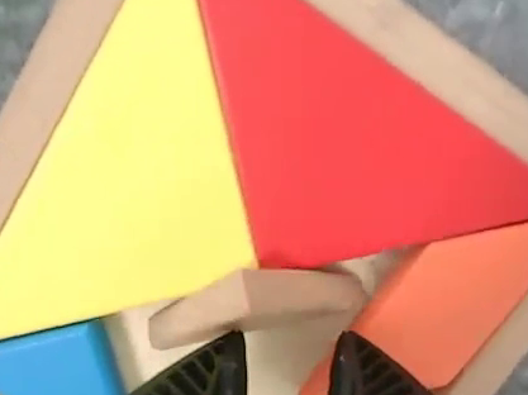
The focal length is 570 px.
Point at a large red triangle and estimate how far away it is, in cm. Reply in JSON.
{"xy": [358, 165], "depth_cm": 11.5}
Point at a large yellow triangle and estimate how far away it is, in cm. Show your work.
Position in the image: (127, 218)
Endpoints: (48, 144), (254, 253)
Size in the image = sqrt((254 - 48)**2 + (253 - 144)**2) = 233 px
Physical size ~ 4.5 cm
Distance = focal length * physical size / size in the image = 570 * 4.5 / 233 = 11.0 cm
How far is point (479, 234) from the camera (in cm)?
12.0
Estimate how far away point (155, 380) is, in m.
0.105
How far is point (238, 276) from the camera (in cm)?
11.1
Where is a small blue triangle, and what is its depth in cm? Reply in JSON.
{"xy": [55, 372], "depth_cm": 12.4}
